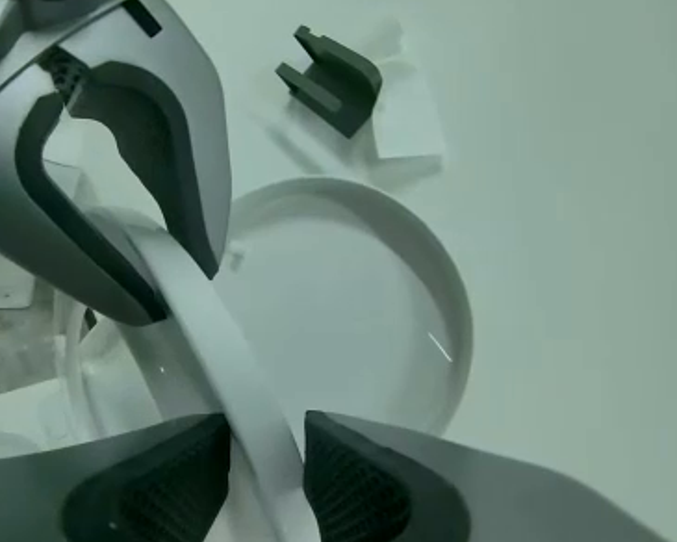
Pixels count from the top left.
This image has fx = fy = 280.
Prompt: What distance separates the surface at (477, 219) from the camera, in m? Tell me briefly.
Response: Seen from the camera, the surface at (477, 219) lies at a depth of 0.406 m.

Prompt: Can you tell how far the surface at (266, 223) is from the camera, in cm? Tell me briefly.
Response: Relative to the camera, the surface at (266, 223) sits at a depth of 31.6 cm.

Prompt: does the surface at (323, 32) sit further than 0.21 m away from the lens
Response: Yes.

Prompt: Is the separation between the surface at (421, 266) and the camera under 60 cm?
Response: Yes.

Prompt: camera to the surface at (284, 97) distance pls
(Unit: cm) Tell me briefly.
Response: The surface at (284, 97) lies at roughly 48.8 cm from the camera.

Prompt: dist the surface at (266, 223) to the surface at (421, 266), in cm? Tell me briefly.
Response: The Euclidean distance from the surface at (266, 223) to the surface at (421, 266) measures 17.6 cm.

